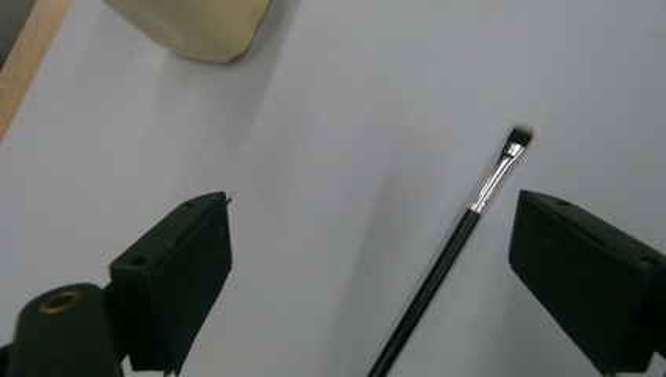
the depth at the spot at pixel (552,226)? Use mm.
82

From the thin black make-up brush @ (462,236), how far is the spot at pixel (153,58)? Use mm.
256

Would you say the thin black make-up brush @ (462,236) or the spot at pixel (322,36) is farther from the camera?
spot at pixel (322,36)

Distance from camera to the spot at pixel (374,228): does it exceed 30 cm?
nope

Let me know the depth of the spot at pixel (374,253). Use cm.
18

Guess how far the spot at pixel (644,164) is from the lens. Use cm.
16

